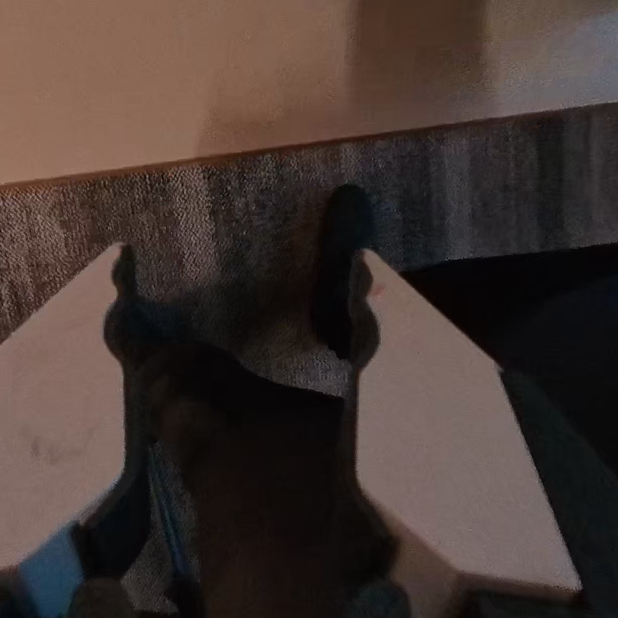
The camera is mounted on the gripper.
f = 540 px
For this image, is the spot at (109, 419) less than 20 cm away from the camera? Yes.
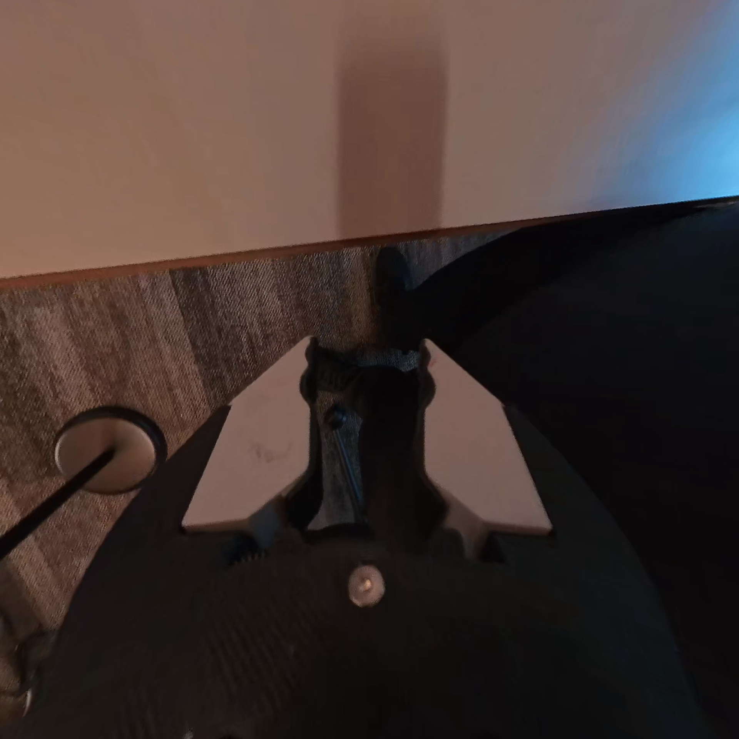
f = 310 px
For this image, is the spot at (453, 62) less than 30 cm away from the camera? Yes.
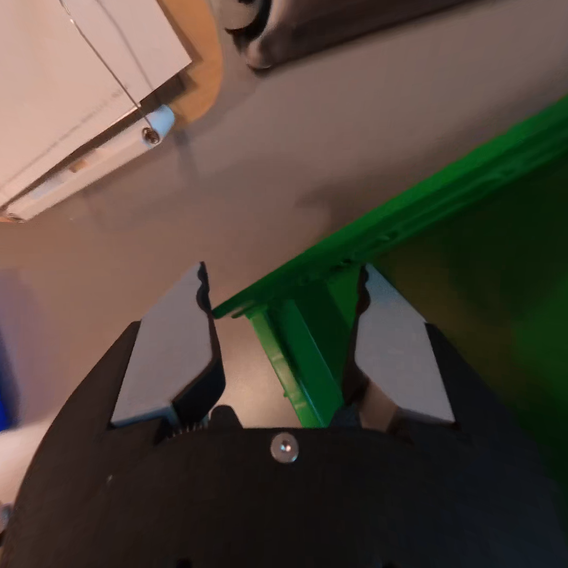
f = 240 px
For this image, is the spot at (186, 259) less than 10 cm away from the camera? No.
